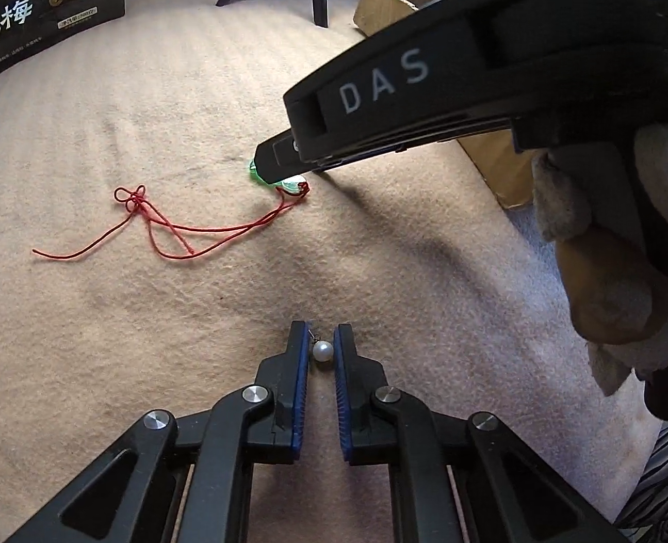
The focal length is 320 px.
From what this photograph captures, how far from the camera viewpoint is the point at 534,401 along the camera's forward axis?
5.30 inches

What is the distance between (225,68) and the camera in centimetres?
18.1

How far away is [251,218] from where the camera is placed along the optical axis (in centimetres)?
13.7

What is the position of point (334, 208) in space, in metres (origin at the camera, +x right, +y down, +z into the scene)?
(0.000, -0.030, 0.150)

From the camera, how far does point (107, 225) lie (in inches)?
4.62

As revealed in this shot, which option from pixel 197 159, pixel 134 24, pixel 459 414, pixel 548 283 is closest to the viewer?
pixel 459 414

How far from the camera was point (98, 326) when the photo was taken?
0.101m

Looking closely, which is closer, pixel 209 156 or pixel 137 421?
pixel 137 421

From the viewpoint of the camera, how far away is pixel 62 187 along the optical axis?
0.383 ft

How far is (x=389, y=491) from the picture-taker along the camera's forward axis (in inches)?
4.07

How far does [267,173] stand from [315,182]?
3.1 cm

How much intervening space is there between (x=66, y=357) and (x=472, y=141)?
0.837 feet

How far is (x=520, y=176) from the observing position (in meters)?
0.161

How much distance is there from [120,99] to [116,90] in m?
0.015

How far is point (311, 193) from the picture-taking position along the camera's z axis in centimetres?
15.1

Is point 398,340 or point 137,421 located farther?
point 398,340

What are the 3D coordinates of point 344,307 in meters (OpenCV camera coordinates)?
(0.004, 0.015, 0.131)

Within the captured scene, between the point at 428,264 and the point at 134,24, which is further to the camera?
the point at 134,24

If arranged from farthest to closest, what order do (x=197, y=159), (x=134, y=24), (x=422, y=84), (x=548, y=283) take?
1. (x=134, y=24)
2. (x=548, y=283)
3. (x=197, y=159)
4. (x=422, y=84)

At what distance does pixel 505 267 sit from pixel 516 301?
2.1 cm

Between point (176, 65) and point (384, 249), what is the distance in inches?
7.68

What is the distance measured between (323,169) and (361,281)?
2.46 inches

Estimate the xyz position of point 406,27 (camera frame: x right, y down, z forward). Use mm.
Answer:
(12, -38, 38)
